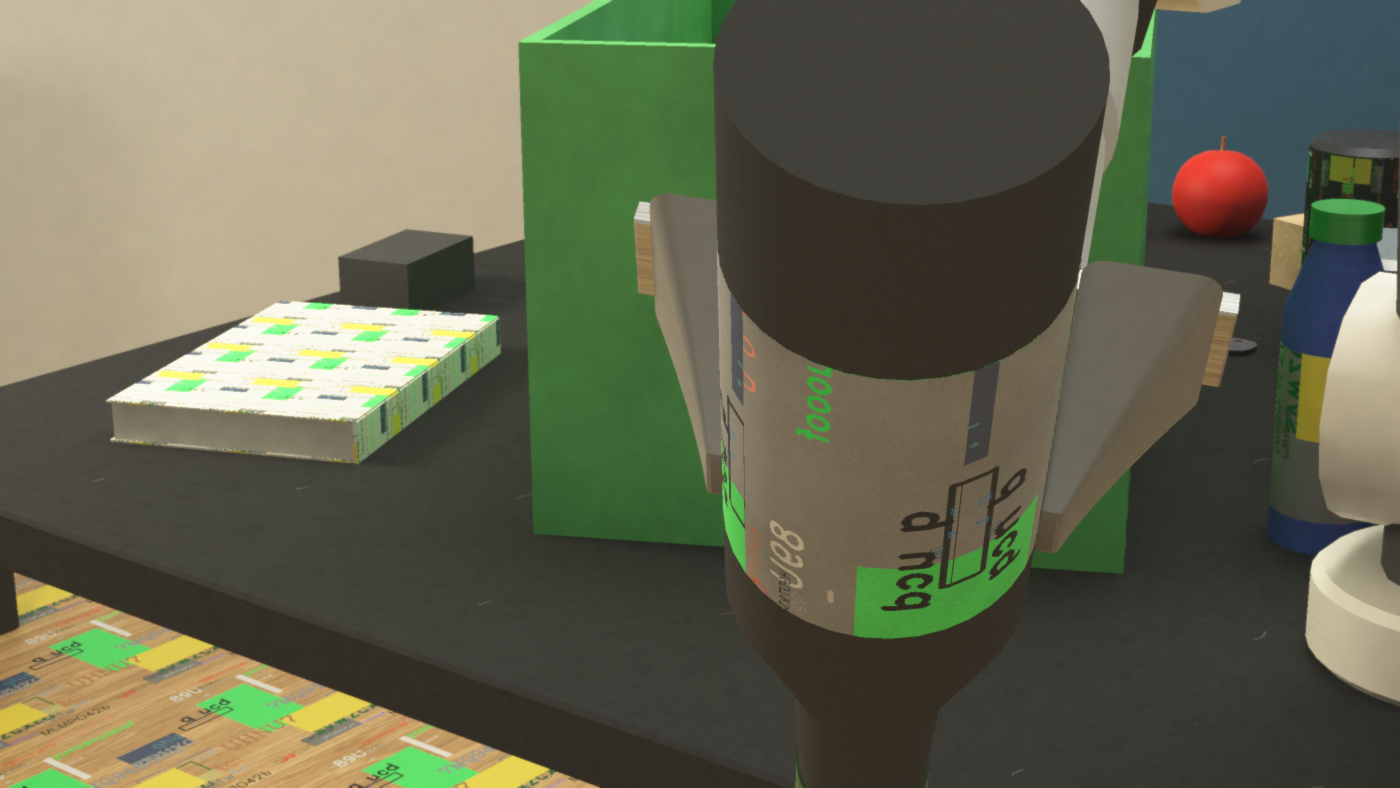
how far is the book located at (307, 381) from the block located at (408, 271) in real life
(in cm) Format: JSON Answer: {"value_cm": 19.8}
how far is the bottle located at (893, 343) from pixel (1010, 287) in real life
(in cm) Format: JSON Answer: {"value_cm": 2.0}
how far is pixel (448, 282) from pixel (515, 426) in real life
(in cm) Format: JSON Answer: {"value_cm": 25.5}
